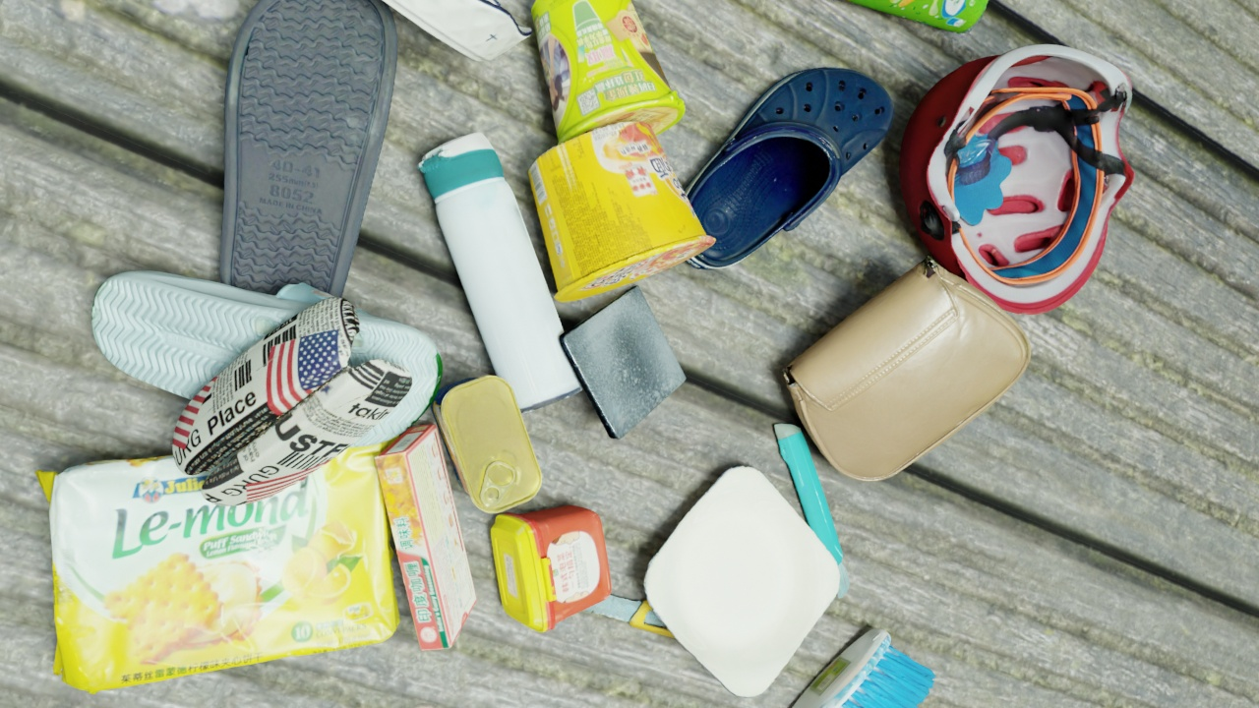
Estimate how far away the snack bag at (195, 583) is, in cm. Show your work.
Opposite edges: (52, 581), (389, 542)
Physical size across the view ~ 25.0 cm
Size in the image = sqrt((389 - 52)**2 + (581 - 542)**2) = 339 px
Focal length ~ 900 px
Depth = focal length * physical size / size in the image = 900 * 25.0 / 339 = 66.4 cm
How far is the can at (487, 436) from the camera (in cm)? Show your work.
Opposite edges: (464, 381), (513, 507)
Physical size across the view ~ 10.8 cm
Size in the image = sqrt((513 - 464)**2 + (507 - 381)**2) = 135 px
Depth = focal length * physical size / size in the image = 900 * 10.8 / 135 = 72.0 cm
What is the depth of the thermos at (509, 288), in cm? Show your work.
Opposite edges: (450, 140), (549, 403)
Physical size across the view ~ 22.9 cm
Size in the image = sqrt((549 - 450)**2 + (403 - 140)**2) = 281 px
Depth = focal length * physical size / size in the image = 900 * 22.9 / 281 = 73.3 cm
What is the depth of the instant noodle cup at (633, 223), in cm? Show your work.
Opposite edges: (557, 299), (711, 236)
Physical size across the view ~ 13.5 cm
Size in the image = sqrt((711 - 557)**2 + (299 - 236)**2) = 166 px
Depth = focal length * physical size / size in the image = 900 * 13.5 / 166 = 73.2 cm
